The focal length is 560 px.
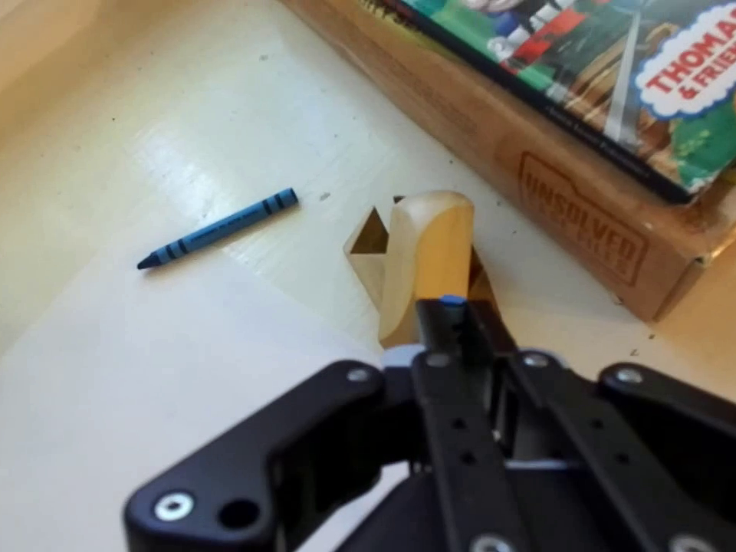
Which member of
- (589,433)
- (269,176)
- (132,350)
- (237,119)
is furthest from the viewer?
(237,119)

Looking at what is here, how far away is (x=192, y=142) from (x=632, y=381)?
260 millimetres

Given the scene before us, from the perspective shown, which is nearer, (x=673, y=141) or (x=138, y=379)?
(x=673, y=141)

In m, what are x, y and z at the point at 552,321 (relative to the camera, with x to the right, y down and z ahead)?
(0.073, 0.018, 0.227)

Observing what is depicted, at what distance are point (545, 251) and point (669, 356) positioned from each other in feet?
0.201

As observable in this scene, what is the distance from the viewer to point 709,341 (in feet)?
0.699

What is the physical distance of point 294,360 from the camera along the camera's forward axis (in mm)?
241

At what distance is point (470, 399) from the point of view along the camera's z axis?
0.347 ft

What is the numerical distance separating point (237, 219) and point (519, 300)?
0.136 meters

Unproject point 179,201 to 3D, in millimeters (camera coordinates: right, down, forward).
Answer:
(-99, -39, 292)

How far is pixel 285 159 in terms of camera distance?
290 millimetres

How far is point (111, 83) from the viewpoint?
34.0 centimetres

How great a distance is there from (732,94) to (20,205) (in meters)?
0.340

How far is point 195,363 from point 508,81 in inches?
6.87

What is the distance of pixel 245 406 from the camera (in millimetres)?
237

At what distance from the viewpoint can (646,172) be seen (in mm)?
182

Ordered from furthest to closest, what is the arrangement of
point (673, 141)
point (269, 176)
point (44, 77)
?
point (44, 77) > point (269, 176) > point (673, 141)

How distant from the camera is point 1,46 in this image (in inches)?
13.19

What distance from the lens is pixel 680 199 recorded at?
17.8cm

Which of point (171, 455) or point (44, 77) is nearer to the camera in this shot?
point (171, 455)

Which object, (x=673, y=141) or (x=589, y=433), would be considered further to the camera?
(x=673, y=141)

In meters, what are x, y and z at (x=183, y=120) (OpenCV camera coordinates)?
(-0.104, -0.088, 0.315)

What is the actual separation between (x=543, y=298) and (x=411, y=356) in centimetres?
10.8
